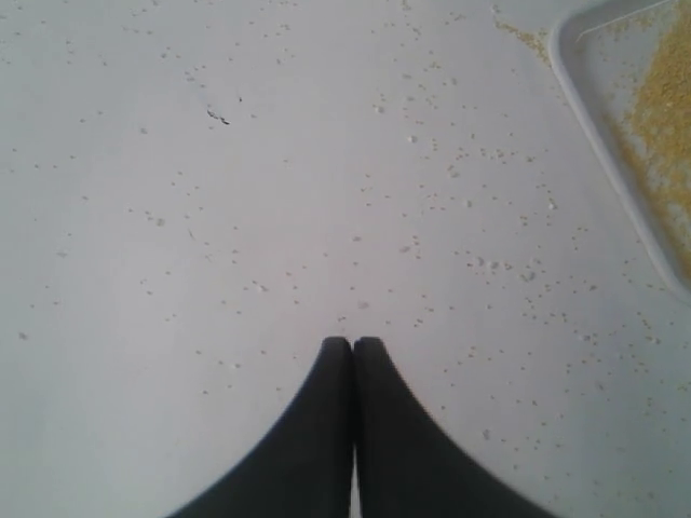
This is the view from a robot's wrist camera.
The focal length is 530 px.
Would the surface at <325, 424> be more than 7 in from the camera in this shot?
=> No
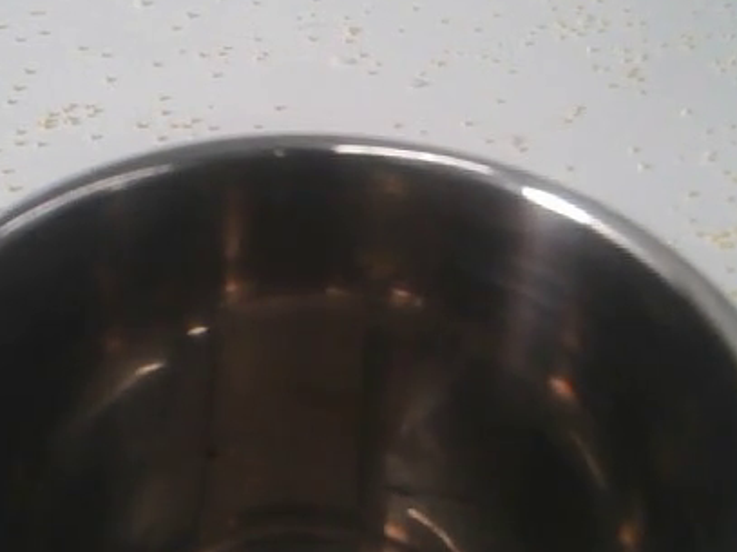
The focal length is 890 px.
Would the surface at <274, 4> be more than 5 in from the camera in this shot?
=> Yes
